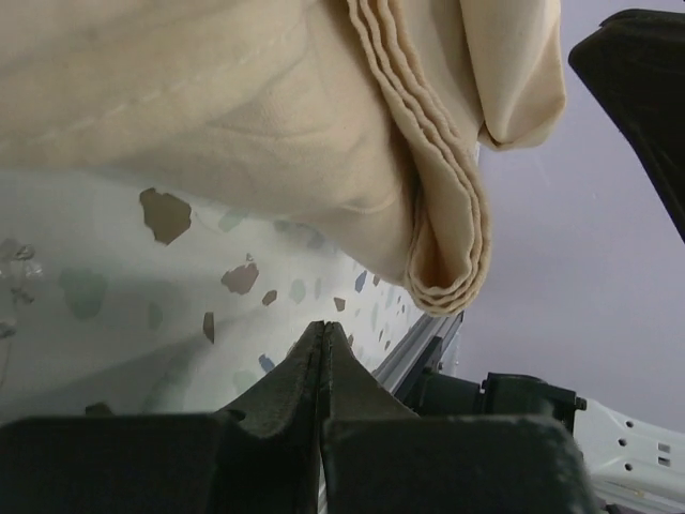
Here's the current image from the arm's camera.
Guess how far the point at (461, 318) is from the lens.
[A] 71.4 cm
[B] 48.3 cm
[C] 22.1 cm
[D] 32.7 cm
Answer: [A] 71.4 cm
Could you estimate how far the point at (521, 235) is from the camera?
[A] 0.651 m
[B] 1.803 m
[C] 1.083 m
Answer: [A] 0.651 m
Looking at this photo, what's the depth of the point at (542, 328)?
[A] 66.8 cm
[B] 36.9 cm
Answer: [A] 66.8 cm
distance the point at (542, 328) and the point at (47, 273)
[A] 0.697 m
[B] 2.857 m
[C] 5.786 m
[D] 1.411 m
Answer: [A] 0.697 m
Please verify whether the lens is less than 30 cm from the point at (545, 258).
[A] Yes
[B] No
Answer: [B] No
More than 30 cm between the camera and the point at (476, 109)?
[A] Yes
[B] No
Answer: [B] No
